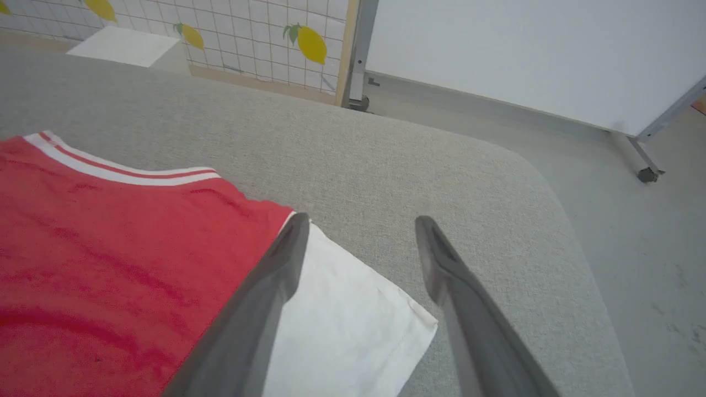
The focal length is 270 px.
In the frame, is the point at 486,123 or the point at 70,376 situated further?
the point at 486,123

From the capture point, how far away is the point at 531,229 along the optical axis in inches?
11.20

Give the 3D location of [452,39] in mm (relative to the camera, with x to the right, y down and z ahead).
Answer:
(308, -496, 853)

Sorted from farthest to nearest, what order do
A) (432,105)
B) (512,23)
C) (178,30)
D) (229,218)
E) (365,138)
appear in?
(432,105), (512,23), (178,30), (365,138), (229,218)

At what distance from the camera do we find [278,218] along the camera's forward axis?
21.4 cm

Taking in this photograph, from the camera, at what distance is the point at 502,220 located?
27.8 centimetres

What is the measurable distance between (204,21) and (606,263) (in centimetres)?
124.1

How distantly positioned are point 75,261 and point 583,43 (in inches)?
47.75

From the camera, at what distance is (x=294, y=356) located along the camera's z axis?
166mm

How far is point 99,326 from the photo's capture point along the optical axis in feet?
0.475

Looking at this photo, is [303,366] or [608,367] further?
[608,367]

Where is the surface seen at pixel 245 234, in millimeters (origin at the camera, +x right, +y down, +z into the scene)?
(-82, 28, 204)

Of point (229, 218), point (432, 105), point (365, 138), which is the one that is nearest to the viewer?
point (229, 218)

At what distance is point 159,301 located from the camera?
16.4cm

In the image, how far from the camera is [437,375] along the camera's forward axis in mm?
181

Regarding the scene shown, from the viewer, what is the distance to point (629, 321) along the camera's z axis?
2.017 ft

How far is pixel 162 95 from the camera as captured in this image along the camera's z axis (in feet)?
0.940

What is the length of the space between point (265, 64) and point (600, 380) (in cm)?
89.8

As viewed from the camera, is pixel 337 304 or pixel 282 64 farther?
pixel 282 64

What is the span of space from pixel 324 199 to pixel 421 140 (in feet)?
0.521

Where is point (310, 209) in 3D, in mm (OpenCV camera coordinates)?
(-37, 10, 230)

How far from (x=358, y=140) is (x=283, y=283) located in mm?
240

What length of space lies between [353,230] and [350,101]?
70.4 cm
